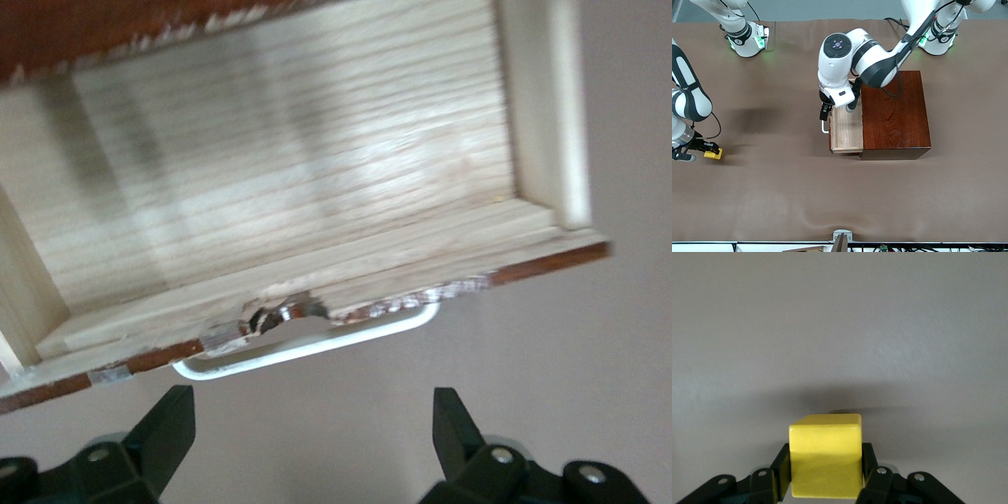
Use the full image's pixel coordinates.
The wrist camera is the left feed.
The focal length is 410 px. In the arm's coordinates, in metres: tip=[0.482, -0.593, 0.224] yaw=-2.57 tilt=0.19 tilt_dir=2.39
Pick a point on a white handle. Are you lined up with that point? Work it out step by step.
White handle: pixel (315, 341)
Where the gripper would land: (315, 309)
Error right in the image ≈ 0.000 m
Error up in the image ≈ -0.012 m
Image right, in the arm's axes = (cos(yaw), sin(yaw)) = (cos(-2.57), sin(-2.57)) = (-0.841, -0.541)
Image up, in the arm's axes = (-sin(yaw), cos(yaw)) = (0.541, -0.841)
Move = error right × image right + error up × image up = 0.000 × (-0.841, -0.541) + (-0.012) × (0.541, -0.841) = (-0.006, 0.010) m
Goal = tip + move = (0.482, -0.593) + (-0.006, 0.010) = (0.476, -0.583) m
Distance to move = √((-0.006)² + 0.010²) = 0.012 m
Lined up (within 0.02 m)? 0.012 < 0.02, so yes
